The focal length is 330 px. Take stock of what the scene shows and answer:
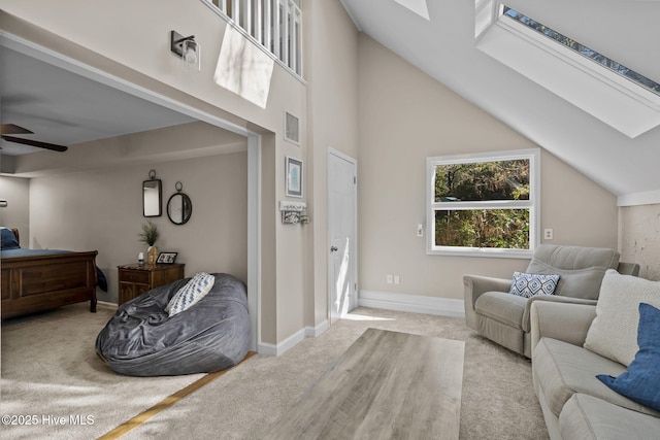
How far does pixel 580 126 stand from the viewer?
2480 mm

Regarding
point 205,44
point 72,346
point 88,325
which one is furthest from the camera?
point 88,325

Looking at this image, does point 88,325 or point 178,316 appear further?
point 88,325

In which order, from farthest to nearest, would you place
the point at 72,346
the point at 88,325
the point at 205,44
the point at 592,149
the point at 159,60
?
the point at 88,325, the point at 72,346, the point at 592,149, the point at 205,44, the point at 159,60

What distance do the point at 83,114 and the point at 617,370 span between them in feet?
16.3

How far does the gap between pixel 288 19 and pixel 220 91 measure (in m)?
1.51

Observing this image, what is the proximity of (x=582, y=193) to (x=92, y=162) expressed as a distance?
6.36 meters

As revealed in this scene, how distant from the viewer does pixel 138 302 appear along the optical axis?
3.31 m

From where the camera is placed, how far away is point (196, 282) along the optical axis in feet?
10.7

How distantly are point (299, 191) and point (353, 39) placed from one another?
2.70 metres

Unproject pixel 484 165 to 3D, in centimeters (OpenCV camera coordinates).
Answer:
(201, -71, 423)

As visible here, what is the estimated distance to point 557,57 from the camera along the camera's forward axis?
6.82ft

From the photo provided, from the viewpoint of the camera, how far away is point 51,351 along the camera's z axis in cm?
310

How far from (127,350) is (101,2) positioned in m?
2.33

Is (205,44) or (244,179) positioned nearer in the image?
(205,44)

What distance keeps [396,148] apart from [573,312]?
3.02 metres

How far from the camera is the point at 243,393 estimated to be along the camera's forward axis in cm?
232

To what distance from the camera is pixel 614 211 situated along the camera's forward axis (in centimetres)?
359

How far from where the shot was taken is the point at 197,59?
2131 mm

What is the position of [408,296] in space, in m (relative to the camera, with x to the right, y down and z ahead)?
(1.09, 1.05, 4.48)

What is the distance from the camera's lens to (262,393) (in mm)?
2326

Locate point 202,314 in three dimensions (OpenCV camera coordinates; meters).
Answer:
(-1.09, 0.81, 2.78)

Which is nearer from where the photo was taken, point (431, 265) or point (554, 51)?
point (554, 51)
